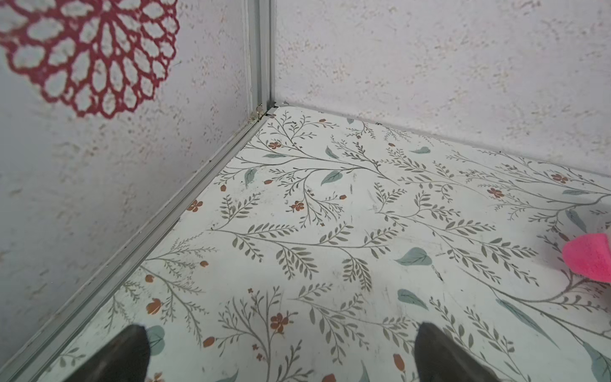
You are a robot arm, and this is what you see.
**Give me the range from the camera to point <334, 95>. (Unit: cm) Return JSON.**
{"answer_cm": 44.5}

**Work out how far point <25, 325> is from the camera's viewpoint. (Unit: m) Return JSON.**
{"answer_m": 0.219}

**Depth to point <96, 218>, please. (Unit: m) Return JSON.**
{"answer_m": 0.255}

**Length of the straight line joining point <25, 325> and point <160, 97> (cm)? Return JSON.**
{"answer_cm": 22.1}

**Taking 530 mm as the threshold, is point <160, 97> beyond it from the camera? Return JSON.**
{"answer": false}

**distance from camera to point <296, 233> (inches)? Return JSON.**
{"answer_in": 10.5}

